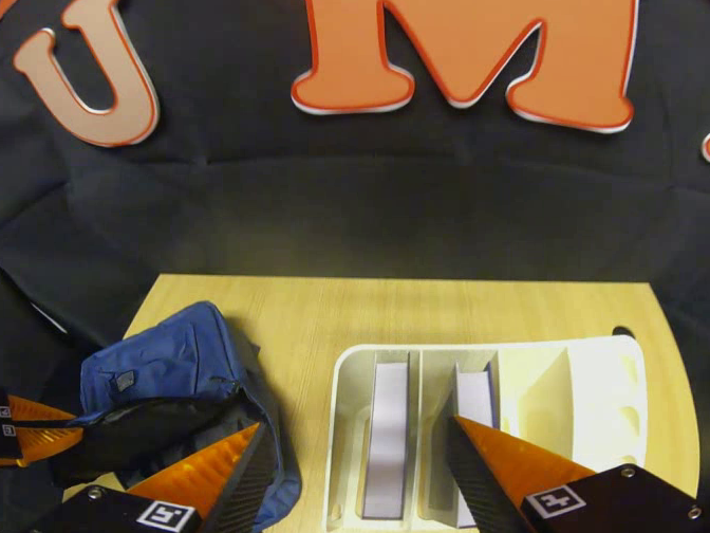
[INFO] farther one between the point at column 184, row 325 and the point at column 353, row 394: the point at column 184, row 325
[INFO] the point at column 577, row 430 depth estimate: 25 cm
[INFO] farther from camera (the point at column 365, row 36 vs the point at column 299, row 484): the point at column 299, row 484
[INFO] camera range to the point at column 117, row 140: 35 cm
[INFO] the point at column 184, row 325 distance from the point at column 559, row 290: 66 cm
[INFO] lens-to-point at column 559, row 290 distance: 56 cm
[INFO] true distance the point at column 299, row 484 to the point at column 117, row 140: 59 cm
[INFO] distance between the point at column 353, row 394 and the point at column 365, row 36: 43 cm
